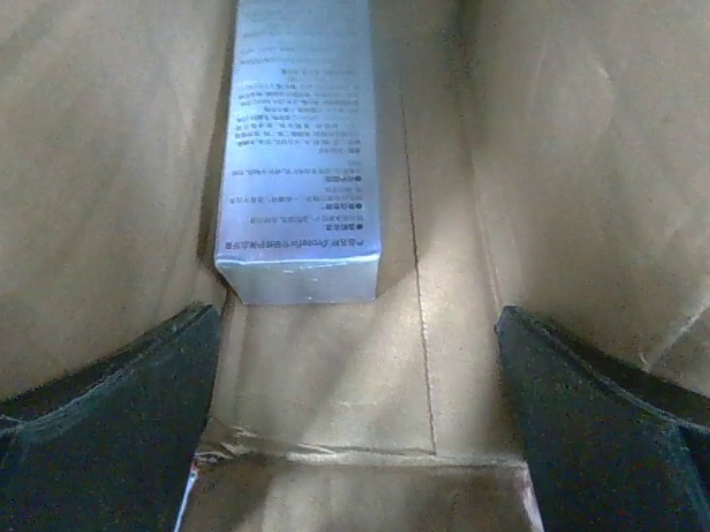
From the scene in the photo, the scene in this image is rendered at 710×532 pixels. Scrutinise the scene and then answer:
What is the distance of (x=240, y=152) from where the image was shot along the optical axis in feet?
0.480

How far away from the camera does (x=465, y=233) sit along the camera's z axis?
0.175 meters

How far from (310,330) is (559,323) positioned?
2.91 inches

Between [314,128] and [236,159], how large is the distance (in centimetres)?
2.4

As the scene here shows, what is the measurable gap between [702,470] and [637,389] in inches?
1.00

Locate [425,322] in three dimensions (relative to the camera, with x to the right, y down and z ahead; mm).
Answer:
(22, 17, 163)

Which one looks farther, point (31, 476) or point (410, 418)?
point (410, 418)

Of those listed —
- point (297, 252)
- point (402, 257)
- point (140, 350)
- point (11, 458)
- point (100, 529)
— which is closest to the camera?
point (11, 458)

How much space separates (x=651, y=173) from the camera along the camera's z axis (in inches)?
3.53

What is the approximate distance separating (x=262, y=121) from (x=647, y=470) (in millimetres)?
124

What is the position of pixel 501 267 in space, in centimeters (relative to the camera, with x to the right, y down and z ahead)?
(4.5, 0.0, 16.2)

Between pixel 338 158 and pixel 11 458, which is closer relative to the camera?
pixel 11 458

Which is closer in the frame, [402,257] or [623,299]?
[623,299]

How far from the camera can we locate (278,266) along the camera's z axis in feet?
0.449

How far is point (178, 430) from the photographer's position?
12.1cm

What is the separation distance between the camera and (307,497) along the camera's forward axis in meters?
0.143

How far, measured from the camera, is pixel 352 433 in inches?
5.89

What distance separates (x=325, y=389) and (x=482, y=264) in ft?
0.208

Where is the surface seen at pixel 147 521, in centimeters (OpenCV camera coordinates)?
(-4.1, 5.0, 10.5)

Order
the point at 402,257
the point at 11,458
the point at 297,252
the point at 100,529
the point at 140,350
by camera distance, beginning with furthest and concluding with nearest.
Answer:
the point at 402,257
the point at 297,252
the point at 140,350
the point at 100,529
the point at 11,458

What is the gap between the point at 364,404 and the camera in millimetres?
153

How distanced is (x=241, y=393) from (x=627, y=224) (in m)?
0.113

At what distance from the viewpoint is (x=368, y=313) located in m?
0.166
